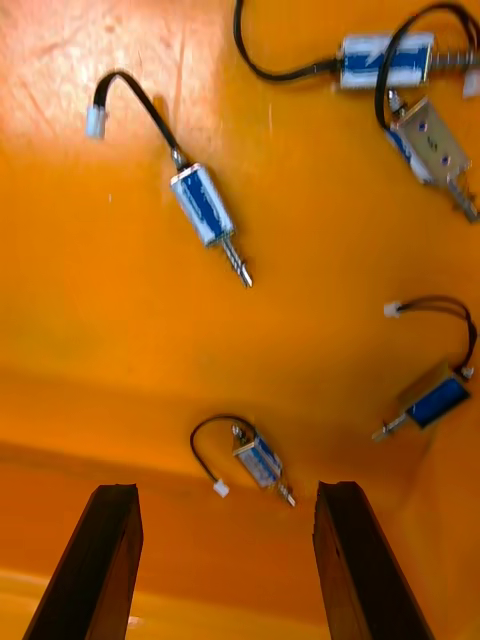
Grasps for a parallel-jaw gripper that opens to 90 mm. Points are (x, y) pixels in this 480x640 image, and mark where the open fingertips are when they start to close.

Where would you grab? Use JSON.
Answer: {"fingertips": [[391, 259], [397, 346]]}

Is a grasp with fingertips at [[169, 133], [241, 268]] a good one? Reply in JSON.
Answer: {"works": false, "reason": "finger_hits_object"}

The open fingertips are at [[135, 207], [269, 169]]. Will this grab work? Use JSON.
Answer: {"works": true}

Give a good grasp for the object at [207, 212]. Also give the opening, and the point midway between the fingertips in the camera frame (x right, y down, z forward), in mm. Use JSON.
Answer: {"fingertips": [[182, 249], [259, 209]], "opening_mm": 38, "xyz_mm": [-4, -34, 168]}

